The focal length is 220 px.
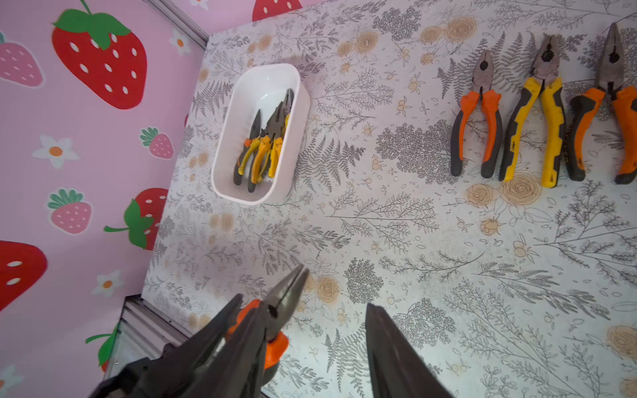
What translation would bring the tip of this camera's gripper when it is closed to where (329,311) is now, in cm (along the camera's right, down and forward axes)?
(2.5, 12.1, 26.1)

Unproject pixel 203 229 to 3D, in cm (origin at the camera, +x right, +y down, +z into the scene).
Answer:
(-25.8, 7.6, 52.8)

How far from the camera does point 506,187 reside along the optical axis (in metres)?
0.28

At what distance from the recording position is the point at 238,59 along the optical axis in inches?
23.37

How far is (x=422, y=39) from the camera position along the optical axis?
14.54 inches

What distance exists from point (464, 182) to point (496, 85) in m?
0.13

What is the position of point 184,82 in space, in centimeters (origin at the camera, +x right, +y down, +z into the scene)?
(-38.7, -31.6, 67.4)

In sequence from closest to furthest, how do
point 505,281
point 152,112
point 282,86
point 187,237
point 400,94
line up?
point 505,281 < point 400,94 < point 282,86 < point 187,237 < point 152,112

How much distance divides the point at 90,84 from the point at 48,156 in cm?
17.1

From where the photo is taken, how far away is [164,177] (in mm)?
664

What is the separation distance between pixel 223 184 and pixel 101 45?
43.8cm

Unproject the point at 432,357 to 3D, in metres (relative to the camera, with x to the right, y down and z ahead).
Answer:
(0.151, 0.193, 0.286)

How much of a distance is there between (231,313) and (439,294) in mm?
259

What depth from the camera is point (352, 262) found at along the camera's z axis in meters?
0.35

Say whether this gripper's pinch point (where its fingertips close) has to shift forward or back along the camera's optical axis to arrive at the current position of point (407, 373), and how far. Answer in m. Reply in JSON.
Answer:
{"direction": "back", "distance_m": 0.031}

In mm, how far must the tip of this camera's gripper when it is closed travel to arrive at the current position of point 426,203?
279

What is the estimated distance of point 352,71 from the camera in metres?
0.42

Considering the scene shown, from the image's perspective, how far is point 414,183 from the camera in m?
0.33

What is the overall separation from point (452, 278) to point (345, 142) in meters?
0.25

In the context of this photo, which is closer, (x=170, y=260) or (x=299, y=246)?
(x=299, y=246)

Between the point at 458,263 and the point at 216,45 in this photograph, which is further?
the point at 216,45

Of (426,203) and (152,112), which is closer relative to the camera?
(426,203)

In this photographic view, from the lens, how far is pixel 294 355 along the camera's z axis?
1.211 ft

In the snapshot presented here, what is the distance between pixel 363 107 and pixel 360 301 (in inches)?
11.74

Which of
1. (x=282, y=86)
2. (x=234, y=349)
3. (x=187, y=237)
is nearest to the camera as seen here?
(x=234, y=349)

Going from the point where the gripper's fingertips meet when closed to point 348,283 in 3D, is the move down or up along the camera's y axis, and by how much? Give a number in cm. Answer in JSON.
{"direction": "down", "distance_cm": 7.8}

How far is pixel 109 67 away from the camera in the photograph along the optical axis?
531 mm
